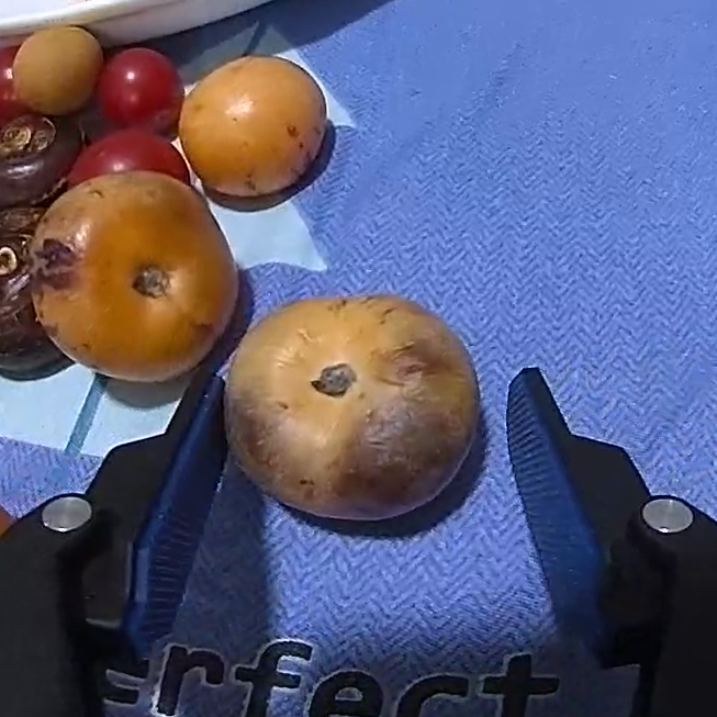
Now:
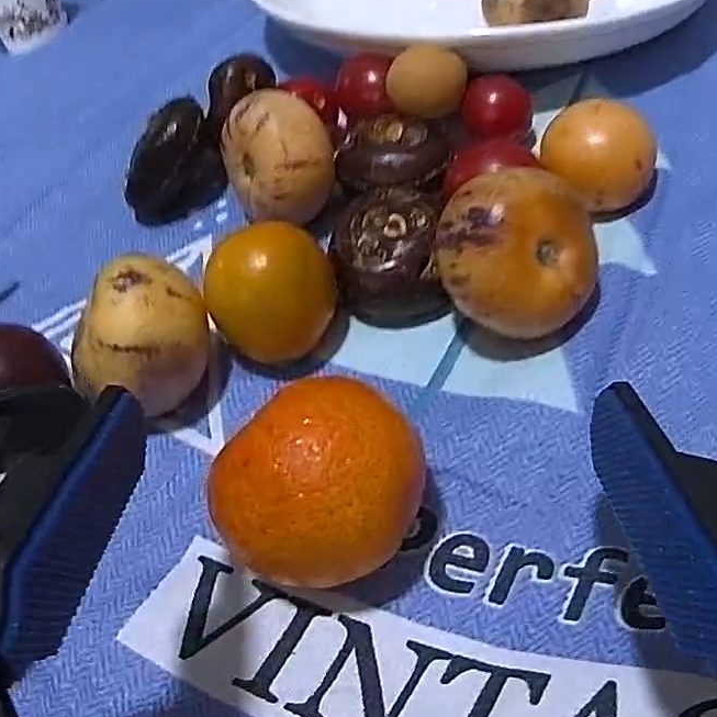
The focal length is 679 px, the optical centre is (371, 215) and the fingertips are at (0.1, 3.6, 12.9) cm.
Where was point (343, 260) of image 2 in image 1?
out of view
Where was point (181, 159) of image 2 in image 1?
out of view
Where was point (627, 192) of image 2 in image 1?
[285, 168]
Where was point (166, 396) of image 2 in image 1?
out of view
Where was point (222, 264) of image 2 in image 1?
out of view
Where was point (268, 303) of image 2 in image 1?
out of view
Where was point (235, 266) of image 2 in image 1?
out of view
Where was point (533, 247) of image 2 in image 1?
[125, 278]
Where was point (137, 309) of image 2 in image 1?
out of view
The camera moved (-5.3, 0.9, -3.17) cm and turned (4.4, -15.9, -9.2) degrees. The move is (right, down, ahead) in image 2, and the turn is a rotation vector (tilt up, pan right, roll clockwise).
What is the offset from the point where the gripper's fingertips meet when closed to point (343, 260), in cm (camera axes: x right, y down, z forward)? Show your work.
Same point in image 1: out of view, so can't triangulate
Estimated depth ≈ 19.3 cm
Right of the camera = (x - centre x) * depth / focal length = (343 - 371) * 19.3 / 679 = -0.8 cm
Down from the camera = (y - centre y) * depth / focal length = (260 - 215) * 19.3 / 679 = 1.3 cm
From the fingertips = (right, down, depth) - fingertips = (-0.8, 1.3, 19.3) - (0.1, 3.6, 12.9) = (-0.9, -2.3, 6.4) cm
Would closing now pinch that exact spot? no
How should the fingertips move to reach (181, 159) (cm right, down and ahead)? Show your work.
Same point in image 1: out of view, so can't triangulate
Estimated depth ≈ 23.9 cm
Right of the camera ≈ -6.9 cm
Down from the camera ≈ -2.0 cm
From the fingertips = (right, down, depth) - fingertips = (-6.9, -2.0, 23.9) - (0.1, 3.6, 12.9) = (-7.0, -5.6, 11.0) cm
Would closing now pinch that exact spot? no
